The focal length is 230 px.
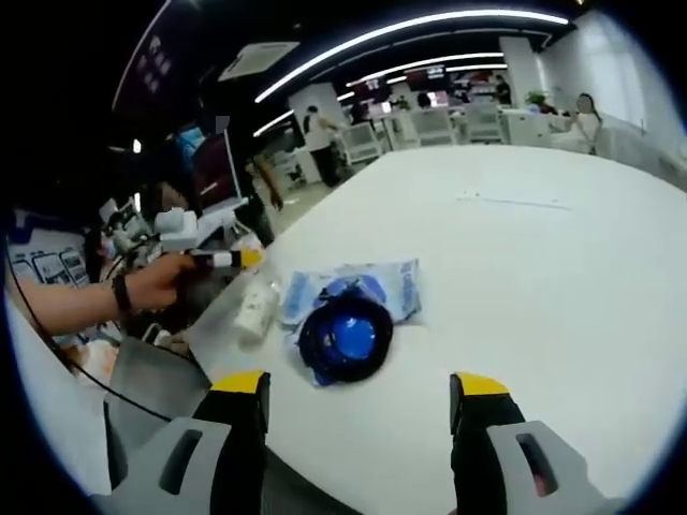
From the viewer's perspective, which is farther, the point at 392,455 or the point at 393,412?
the point at 393,412

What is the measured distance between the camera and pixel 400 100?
281.0 cm

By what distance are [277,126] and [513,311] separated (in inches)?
195.84

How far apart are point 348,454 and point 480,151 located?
1.009 metres

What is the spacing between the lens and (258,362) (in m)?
0.301

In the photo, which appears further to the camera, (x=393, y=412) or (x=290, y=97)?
(x=290, y=97)

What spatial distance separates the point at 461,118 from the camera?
2.247 meters

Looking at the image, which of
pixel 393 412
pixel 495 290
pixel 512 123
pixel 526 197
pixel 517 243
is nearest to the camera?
pixel 393 412

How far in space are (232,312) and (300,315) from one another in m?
0.193

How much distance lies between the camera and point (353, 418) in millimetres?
201

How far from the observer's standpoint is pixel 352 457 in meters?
0.166

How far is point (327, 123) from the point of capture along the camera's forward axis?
285.7 centimetres

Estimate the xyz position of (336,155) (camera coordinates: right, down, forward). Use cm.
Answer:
(-26.9, -175.7, 321.2)

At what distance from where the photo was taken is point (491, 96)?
3.074 metres

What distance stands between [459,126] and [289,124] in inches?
126.67

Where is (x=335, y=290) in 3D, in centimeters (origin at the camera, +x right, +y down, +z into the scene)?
(-2.9, 3.4, 35.2)

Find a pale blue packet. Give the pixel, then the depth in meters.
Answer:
[399, 288], 0.307 meters

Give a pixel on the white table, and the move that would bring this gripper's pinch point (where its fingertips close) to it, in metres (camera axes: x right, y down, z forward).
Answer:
(537, 279), offset (0.245, -0.040, 0.115)

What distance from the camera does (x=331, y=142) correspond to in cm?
307.7
